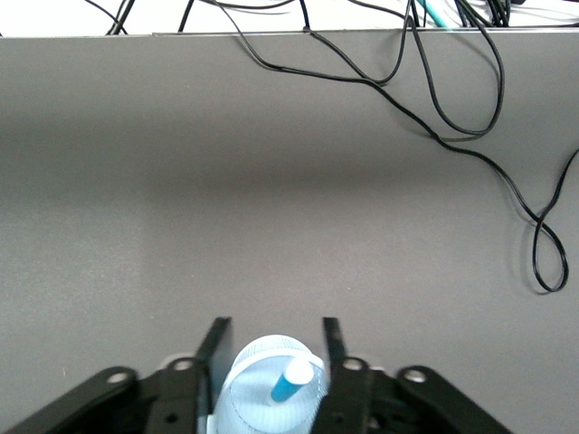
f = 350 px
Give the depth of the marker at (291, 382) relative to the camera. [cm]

17.8 cm

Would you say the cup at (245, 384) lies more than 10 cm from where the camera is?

yes

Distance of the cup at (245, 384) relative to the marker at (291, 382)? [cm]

5.5 cm

